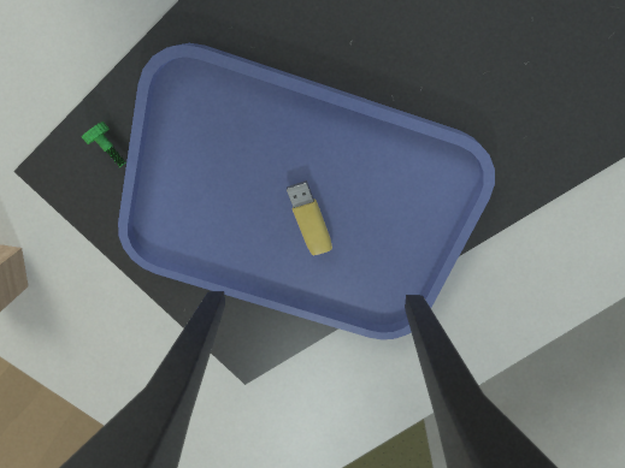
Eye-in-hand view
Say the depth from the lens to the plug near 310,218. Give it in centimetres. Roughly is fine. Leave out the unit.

27

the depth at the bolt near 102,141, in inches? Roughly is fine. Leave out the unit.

10

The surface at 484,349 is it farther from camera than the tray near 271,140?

Yep

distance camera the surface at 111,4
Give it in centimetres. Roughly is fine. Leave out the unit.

23

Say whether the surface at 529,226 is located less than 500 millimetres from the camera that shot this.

Yep

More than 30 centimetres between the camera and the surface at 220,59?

Nope

